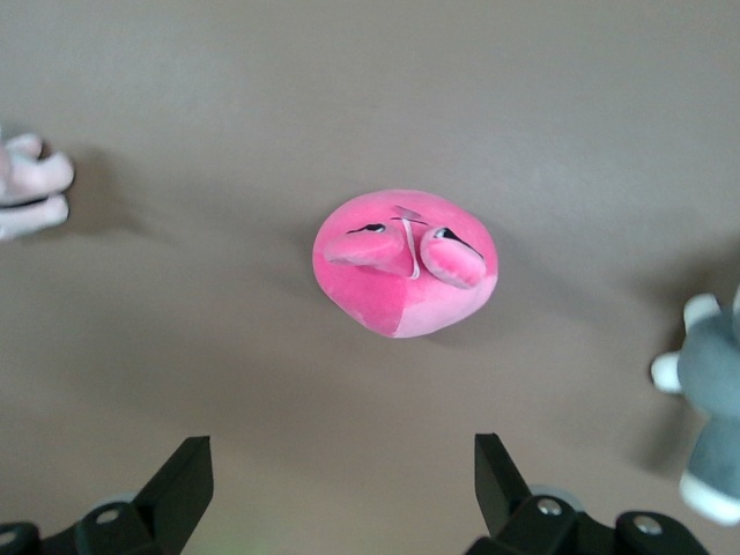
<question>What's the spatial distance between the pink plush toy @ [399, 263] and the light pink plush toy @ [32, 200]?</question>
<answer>50.1 centimeters</answer>
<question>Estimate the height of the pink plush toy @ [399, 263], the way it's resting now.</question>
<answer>19.5 centimeters</answer>
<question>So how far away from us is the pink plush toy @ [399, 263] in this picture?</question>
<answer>37.8 centimeters</answer>
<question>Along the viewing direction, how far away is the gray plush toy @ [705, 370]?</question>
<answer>43.4 centimeters</answer>
